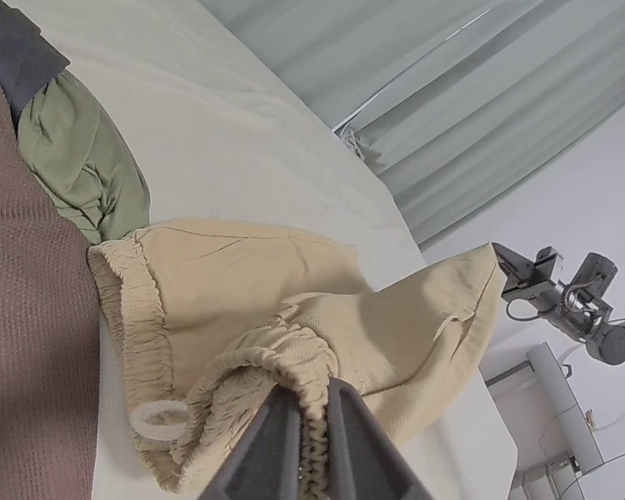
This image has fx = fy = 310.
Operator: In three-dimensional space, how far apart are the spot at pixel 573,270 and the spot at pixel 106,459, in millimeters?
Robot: Just about 2582 millimeters.
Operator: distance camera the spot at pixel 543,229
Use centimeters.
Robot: That's 194.2 centimeters.
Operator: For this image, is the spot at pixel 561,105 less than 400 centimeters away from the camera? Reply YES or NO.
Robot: YES.
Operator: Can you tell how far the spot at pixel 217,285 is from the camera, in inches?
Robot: Looks like 9.5 inches.
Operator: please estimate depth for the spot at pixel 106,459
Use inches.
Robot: I'd estimate 5.2 inches.
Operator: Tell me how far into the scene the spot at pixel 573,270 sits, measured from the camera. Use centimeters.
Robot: I'd say 183.3 centimeters.
